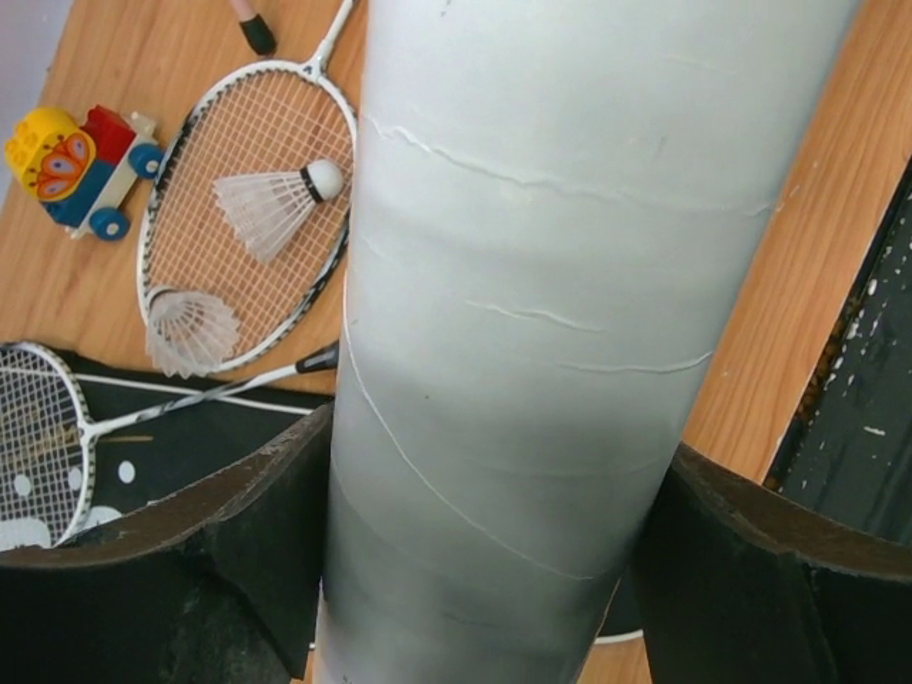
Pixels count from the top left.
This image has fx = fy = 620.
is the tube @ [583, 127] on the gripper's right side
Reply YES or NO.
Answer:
YES
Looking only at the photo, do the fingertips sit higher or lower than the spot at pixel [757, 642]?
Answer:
In the photo, the fingertips appear higher than the spot at pixel [757, 642].
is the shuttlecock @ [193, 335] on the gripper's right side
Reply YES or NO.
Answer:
NO
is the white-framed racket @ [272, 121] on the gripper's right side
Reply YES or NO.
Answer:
NO
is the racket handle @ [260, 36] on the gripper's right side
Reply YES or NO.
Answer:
NO
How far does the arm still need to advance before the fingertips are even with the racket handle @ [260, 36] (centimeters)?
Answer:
Close to 38.8 centimeters.
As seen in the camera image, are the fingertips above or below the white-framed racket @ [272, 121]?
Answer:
In the camera image, the fingertips are below the white-framed racket @ [272, 121].
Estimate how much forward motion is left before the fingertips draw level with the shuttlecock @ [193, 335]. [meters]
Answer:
0.202 meters more.
